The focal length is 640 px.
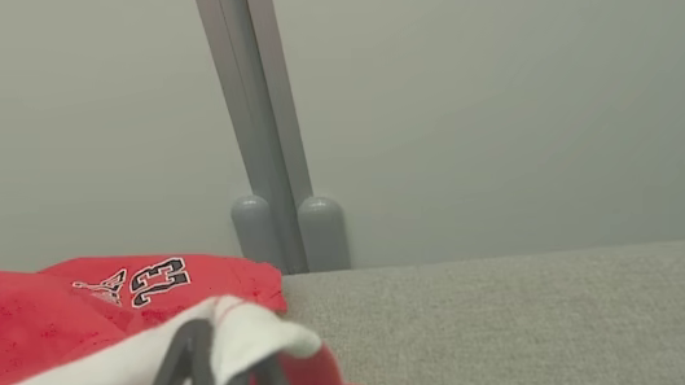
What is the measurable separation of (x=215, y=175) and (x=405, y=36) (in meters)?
0.205

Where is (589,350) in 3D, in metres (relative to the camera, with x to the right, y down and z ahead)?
(0.077, 0.051, 0.218)

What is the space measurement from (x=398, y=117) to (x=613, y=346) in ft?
1.104

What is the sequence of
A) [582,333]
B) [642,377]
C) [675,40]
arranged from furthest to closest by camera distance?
[675,40] → [582,333] → [642,377]

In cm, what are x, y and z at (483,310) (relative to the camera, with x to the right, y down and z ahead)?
(5.0, 4.4, 24.6)

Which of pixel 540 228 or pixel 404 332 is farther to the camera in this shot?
pixel 540 228

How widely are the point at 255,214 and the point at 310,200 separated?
56 mm

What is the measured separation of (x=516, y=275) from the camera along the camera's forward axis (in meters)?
0.267

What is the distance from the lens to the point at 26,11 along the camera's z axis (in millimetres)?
509

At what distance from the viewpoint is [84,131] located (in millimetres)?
568

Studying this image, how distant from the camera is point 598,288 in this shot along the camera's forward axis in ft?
0.820

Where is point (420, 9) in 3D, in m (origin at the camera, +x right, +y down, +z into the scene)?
(0.051, -0.127, 0.490)

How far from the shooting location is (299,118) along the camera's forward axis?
0.541 metres

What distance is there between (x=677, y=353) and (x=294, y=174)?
1.289 ft

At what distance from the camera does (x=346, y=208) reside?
23.04 inches

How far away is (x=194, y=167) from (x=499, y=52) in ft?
0.874

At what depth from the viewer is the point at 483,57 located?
50.7 cm

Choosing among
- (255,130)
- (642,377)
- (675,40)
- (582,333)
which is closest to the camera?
(642,377)

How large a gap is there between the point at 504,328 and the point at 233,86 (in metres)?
0.369

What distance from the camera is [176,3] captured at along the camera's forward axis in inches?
19.94

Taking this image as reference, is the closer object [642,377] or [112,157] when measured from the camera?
[642,377]

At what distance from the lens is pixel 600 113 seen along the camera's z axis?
525mm

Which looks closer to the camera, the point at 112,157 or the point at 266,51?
the point at 266,51
